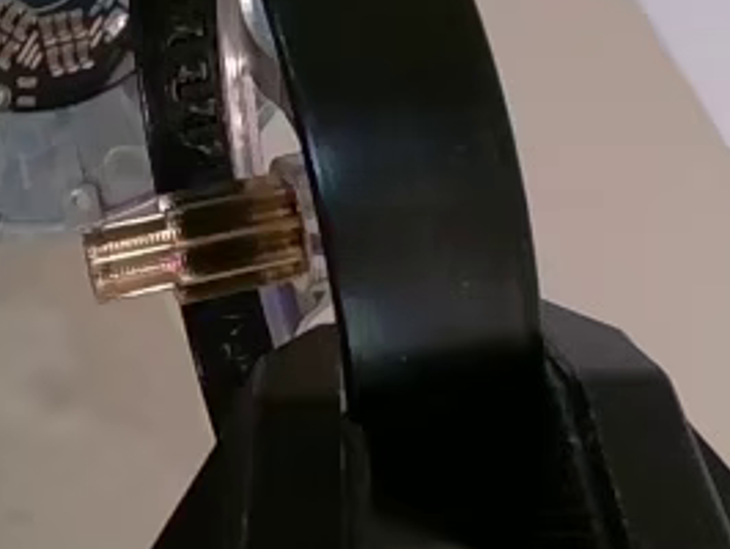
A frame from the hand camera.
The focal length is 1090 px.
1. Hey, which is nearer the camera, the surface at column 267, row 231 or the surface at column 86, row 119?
The surface at column 267, row 231.
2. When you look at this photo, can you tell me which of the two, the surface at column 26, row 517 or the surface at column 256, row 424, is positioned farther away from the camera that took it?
The surface at column 26, row 517.
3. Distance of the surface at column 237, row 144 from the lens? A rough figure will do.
157 mm.
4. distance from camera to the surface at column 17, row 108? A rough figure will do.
158 mm.
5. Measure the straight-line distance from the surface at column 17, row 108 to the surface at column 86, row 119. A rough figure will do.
11 mm.
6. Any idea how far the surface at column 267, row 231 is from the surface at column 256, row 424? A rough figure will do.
45 mm.
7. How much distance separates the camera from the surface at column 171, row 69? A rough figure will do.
154 mm.
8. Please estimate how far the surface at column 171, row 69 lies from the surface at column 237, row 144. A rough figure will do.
14 mm.
